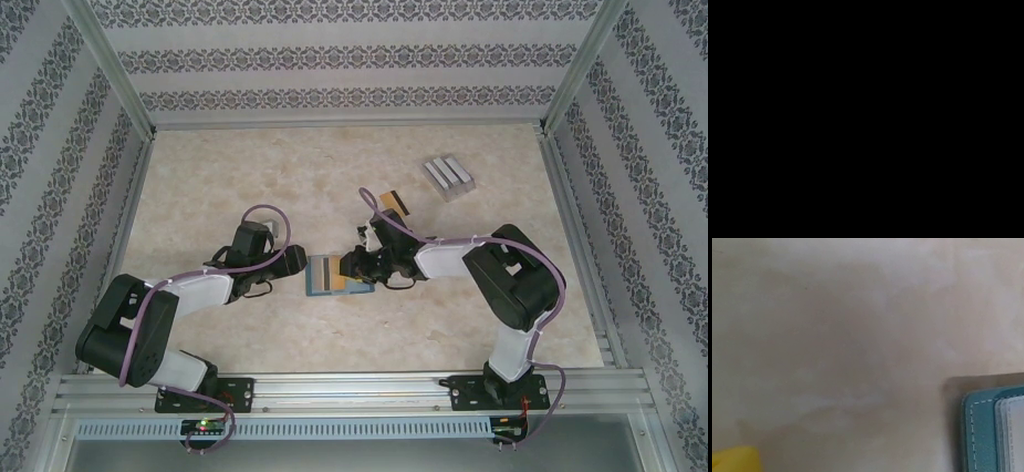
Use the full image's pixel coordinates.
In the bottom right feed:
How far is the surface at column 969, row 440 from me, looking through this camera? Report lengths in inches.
Its depth is about 4.9 inches.
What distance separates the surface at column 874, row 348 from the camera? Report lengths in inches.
That's 4.7 inches.
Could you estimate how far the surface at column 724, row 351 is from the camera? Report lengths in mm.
That's 101 millimeters.
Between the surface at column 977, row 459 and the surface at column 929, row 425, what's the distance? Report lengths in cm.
About 2.0 centimeters apart.
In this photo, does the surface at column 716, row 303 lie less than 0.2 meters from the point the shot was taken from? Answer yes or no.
yes
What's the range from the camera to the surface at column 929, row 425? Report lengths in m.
Roughly 0.125 meters from the viewpoint.
